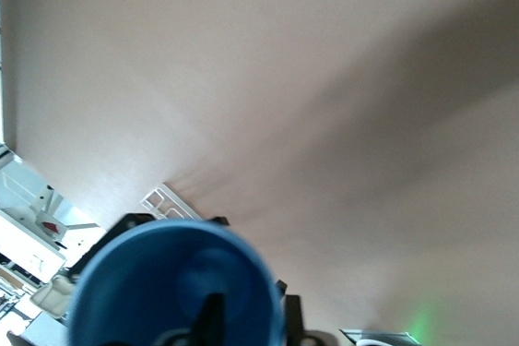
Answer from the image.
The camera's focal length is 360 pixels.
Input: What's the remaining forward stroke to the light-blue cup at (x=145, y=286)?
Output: Still 0.9in.
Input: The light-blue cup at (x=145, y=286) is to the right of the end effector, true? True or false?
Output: False
